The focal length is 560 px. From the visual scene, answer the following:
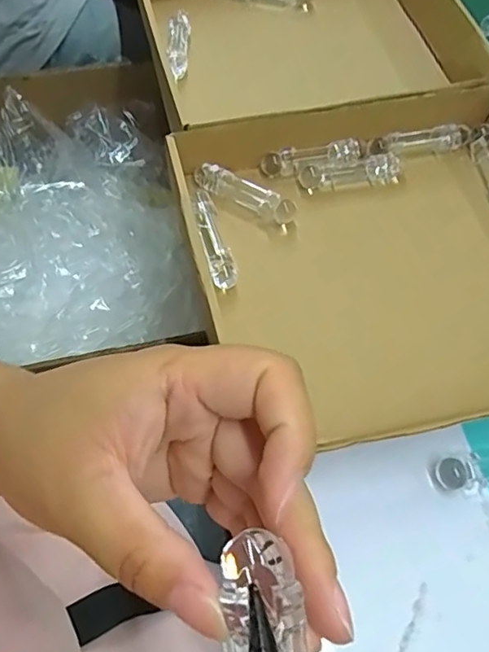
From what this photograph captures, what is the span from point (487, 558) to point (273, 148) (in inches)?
14.05

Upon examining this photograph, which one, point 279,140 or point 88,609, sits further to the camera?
point 279,140

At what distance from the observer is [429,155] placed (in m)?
0.524

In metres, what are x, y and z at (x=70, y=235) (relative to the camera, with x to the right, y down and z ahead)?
(-0.208, -0.108, 0.656)

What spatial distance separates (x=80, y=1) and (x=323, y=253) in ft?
2.014

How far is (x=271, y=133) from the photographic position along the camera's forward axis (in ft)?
1.600

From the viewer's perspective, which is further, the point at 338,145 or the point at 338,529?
the point at 338,145

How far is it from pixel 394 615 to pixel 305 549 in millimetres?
249

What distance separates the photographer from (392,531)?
0.382 meters

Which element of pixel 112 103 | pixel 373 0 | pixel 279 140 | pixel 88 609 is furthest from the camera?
pixel 112 103

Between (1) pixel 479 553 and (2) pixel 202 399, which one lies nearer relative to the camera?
(2) pixel 202 399

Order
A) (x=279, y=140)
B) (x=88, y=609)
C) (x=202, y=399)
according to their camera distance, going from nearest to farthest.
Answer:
(x=202, y=399), (x=88, y=609), (x=279, y=140)

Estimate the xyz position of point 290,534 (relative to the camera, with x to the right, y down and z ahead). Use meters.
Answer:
(0.012, 0.057, 0.156)

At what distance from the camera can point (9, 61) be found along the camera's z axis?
2.578ft

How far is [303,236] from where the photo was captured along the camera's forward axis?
487 mm

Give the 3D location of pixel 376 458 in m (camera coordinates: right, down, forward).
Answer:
(0.092, 0.093, 0.402)

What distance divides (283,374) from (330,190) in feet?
1.233

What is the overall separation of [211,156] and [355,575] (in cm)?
34.5

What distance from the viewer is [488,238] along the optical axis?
0.505 meters

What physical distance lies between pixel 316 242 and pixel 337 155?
0.086m

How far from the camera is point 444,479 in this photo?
0.386 meters

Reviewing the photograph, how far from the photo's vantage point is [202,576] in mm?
150

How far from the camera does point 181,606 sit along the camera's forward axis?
148 millimetres
